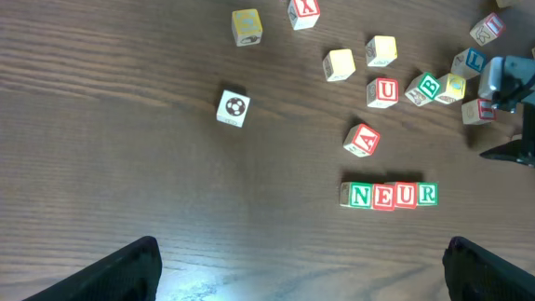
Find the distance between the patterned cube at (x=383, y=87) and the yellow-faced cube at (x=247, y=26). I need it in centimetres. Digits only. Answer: 18.4
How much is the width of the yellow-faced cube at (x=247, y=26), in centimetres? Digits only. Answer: 3.4
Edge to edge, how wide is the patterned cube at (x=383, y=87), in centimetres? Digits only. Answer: 3.9
